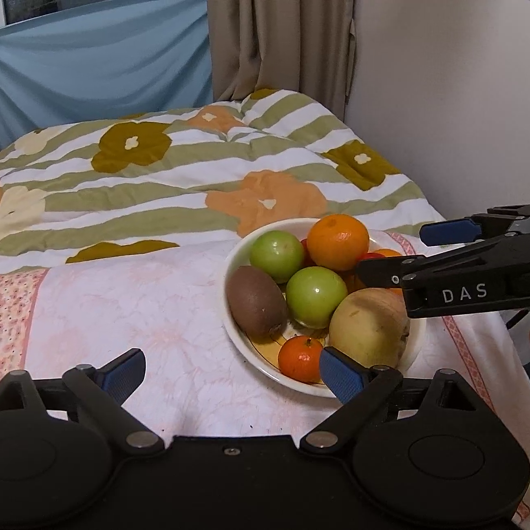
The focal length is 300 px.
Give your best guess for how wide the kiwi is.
Approximately 0.048 m
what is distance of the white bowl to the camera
Approximately 0.295 m
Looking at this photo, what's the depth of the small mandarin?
Approximately 0.221 m
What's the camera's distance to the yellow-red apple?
Approximately 0.194 m
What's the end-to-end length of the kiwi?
Approximately 0.069 m
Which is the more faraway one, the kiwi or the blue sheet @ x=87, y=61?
The blue sheet
